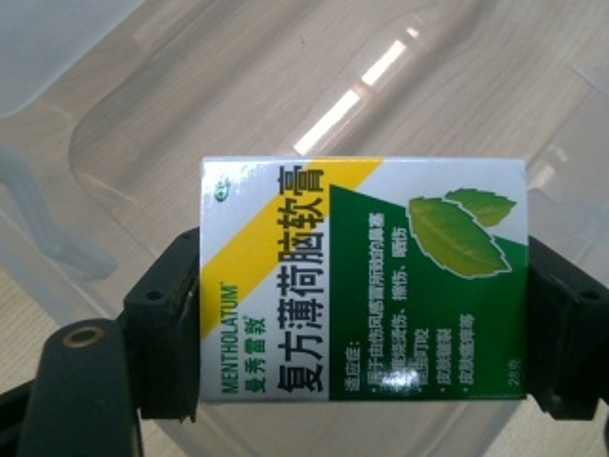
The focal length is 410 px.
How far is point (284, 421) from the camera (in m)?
0.18
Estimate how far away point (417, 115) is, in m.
0.20
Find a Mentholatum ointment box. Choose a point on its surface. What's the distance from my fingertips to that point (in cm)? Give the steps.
Where the fingertips would meet: at (344, 252), depth ≈ 11.2 cm
Mentholatum ointment box: at (364, 250), depth ≈ 7.7 cm
Ahead = object depth − fingertip depth = 7.7 − 11.2 = -3.5 cm
Right of the fingertips ≈ 0.0 cm
Down from the fingertips ≈ -0.2 cm
Total distance = √(ahead² + right² + down²) = √((-3.5)² + 0.0² + (-0.2)²) = 3.5 cm
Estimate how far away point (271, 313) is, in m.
0.08
